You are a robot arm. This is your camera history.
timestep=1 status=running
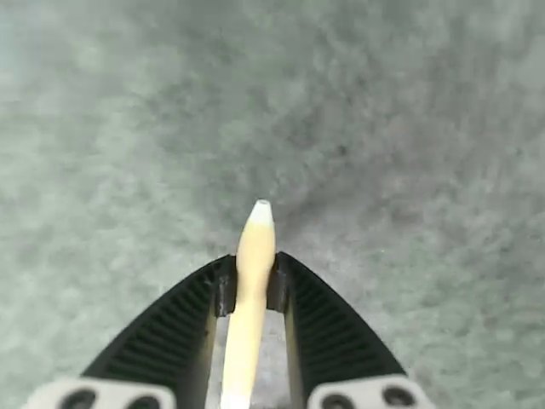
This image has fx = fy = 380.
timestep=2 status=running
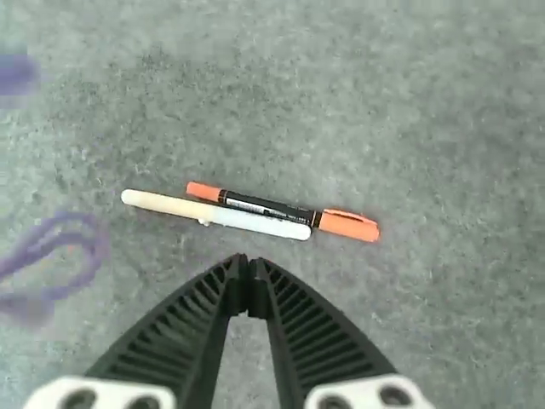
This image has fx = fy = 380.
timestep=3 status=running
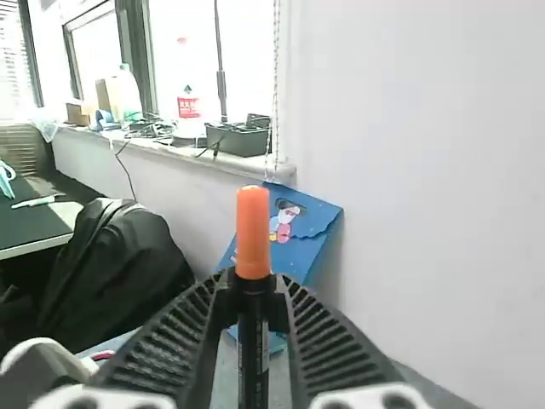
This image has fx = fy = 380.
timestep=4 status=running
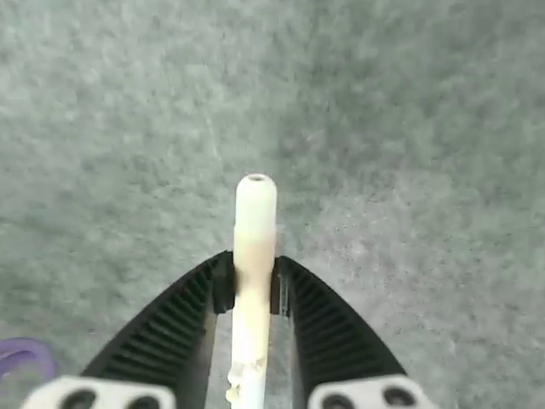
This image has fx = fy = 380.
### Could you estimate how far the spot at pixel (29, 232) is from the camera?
Looking through the camera, the spot at pixel (29, 232) is about 15.5 cm away.

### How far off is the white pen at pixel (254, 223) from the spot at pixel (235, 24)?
The straight-line distance between the spot at pixel (235, 24) and the white pen at pixel (254, 223) is 6.8 cm.

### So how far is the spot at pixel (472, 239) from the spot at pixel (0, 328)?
Straight-line distance, the spot at pixel (472, 239) to the spot at pixel (0, 328): 20.9 cm.

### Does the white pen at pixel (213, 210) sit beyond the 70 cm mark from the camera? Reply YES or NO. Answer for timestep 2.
NO.

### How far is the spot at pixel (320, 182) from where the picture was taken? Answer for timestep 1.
The range from the camera to the spot at pixel (320, 182) is 13.6 cm.

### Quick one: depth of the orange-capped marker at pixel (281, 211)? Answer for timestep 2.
The camera sees the orange-capped marker at pixel (281, 211) at a depth of 27.7 cm.

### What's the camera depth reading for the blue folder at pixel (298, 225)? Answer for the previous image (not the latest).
The camera sees the blue folder at pixel (298, 225) at a depth of 70.7 cm.

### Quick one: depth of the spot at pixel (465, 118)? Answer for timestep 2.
The spot at pixel (465, 118) sits 26.8 cm from the camera.

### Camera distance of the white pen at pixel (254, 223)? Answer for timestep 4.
The z-distance from the camera to the white pen at pixel (254, 223) is 12.1 cm.

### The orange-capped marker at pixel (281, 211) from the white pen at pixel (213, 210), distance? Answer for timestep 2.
Measured in 3D, the distance from the orange-capped marker at pixel (281, 211) to the white pen at pixel (213, 210) is 5.0 cm.

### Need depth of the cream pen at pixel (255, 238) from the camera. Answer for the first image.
The distance between the lens and the cream pen at pixel (255, 238) is 12.4 cm.

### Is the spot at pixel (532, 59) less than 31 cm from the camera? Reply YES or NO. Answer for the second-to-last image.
NO.

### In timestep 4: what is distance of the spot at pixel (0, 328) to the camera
The spot at pixel (0, 328) has a depth from the camera of 17.2 cm.

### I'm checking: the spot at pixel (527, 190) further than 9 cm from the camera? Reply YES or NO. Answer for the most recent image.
YES.

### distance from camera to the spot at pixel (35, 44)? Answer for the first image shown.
By my estimate, the spot at pixel (35, 44) is 12.0 cm from the camera.

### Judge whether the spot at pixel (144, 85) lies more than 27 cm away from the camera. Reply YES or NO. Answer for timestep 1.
NO.

